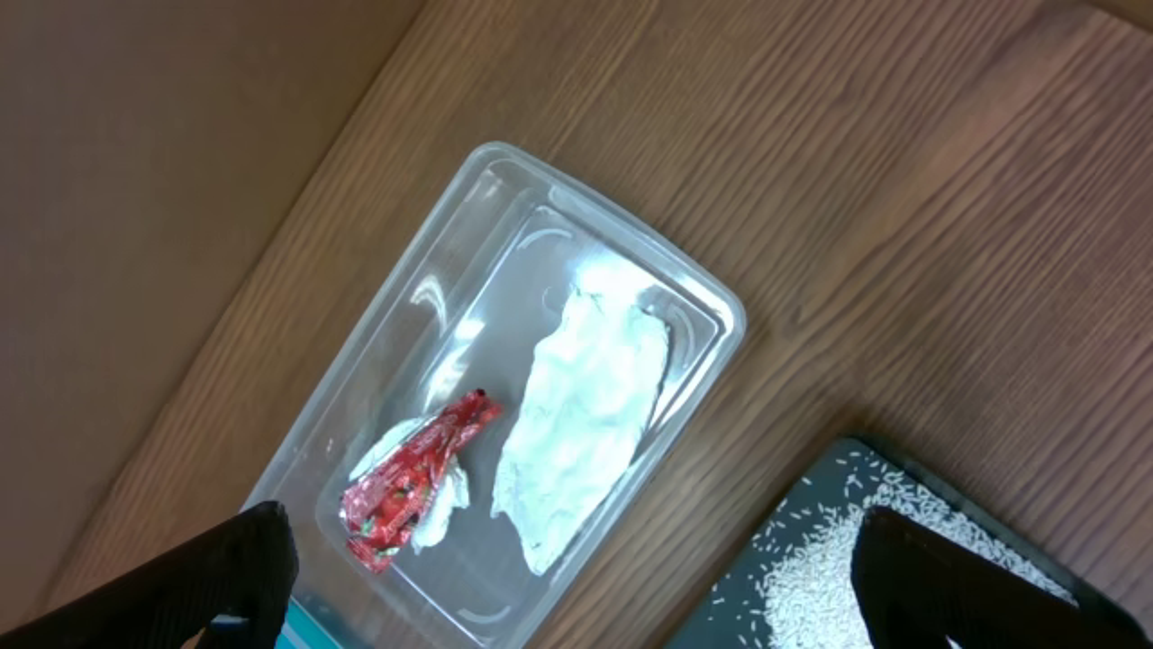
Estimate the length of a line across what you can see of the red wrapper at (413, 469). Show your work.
Actual span ~ 13.6 cm
Opposite edges: (350, 549), (477, 390)
Apparent span = sqrt((477 - 350)**2 + (549 - 390)**2) = 203 px
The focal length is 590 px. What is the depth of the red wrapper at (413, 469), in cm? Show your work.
Distance = focal length * actual span / apparent span = 590 * 13.6 / 203 = 39.5 cm
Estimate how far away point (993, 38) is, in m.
0.360
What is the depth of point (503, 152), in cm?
33.3
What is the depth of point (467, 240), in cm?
40.9
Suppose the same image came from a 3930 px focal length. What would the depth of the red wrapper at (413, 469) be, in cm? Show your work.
Distance = focal length * actual span / apparent span = 3930 * 13.6 / 203 = 263.3 cm
